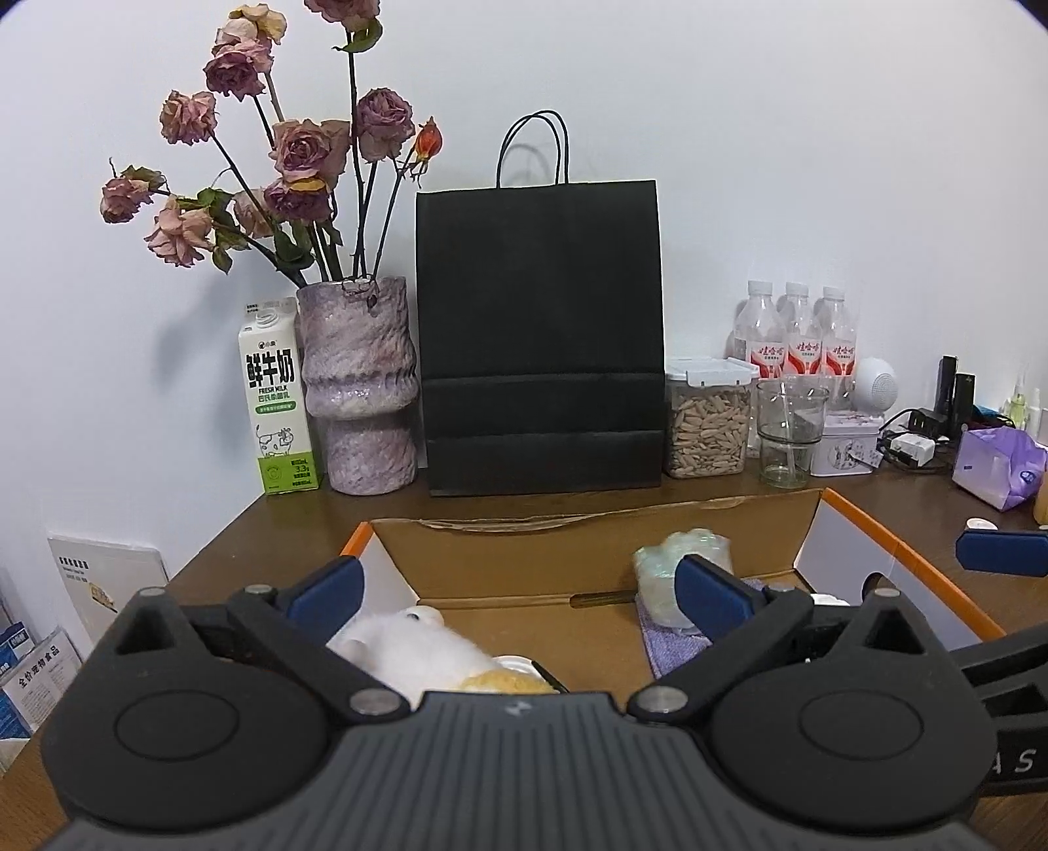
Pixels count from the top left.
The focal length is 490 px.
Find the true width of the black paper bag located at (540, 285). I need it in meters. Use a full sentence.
From the image, the width of the black paper bag located at (540, 285) is estimated at 0.251m.
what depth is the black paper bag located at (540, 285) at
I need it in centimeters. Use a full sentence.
From where the picture was taken, the black paper bag located at (540, 285) is about 48.1cm away.
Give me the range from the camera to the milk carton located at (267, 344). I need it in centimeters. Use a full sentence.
The milk carton located at (267, 344) is at a depth of 50.9cm.
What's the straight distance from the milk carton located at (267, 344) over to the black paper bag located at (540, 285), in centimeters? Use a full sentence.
The milk carton located at (267, 344) and the black paper bag located at (540, 285) are 31.9cm apart.
